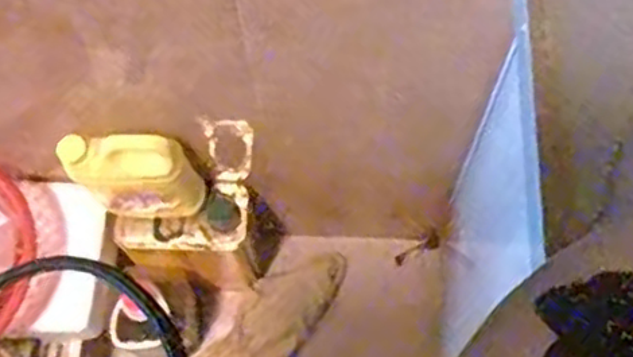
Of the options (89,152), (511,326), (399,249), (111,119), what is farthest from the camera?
(399,249)

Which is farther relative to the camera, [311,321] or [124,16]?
[311,321]

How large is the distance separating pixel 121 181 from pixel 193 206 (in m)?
0.132

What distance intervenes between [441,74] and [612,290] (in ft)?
2.824

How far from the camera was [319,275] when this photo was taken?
1.301m

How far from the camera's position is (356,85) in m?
1.263

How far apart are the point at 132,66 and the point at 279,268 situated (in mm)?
387

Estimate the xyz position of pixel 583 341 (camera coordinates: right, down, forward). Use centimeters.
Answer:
(13.9, 8.3, 45.4)

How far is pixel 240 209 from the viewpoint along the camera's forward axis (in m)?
1.122

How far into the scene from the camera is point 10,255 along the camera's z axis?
1.082 metres

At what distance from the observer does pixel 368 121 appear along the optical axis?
130.5 cm

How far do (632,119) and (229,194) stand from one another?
0.656 metres

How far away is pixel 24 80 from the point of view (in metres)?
1.058

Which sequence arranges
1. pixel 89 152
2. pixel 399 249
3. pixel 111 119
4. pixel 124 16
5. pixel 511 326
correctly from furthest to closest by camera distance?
pixel 399 249 → pixel 111 119 → pixel 124 16 → pixel 89 152 → pixel 511 326

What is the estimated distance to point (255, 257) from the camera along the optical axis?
1317 mm

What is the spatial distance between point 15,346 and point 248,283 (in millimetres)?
358

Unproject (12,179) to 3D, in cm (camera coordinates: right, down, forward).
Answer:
(-42.1, 0.1, 117.3)

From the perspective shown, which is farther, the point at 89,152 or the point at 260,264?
the point at 260,264

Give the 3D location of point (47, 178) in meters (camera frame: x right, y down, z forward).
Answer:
(-0.377, -0.001, 1.189)

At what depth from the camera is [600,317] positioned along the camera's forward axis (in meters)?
0.456

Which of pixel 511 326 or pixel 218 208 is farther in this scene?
pixel 218 208

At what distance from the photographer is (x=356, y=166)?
1.324 meters

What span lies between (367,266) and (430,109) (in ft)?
0.847
